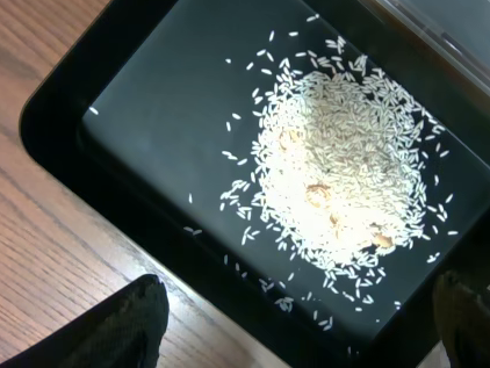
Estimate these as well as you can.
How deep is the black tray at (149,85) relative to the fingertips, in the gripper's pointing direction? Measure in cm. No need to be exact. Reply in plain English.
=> In the pointing direction, the distance still to close between the jaws and the black tray at (149,85) is 17 cm.
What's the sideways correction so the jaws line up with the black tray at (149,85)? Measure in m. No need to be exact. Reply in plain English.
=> The horizontal offset in the image from the tool tip to the black tray at (149,85) is 0.10 m left.
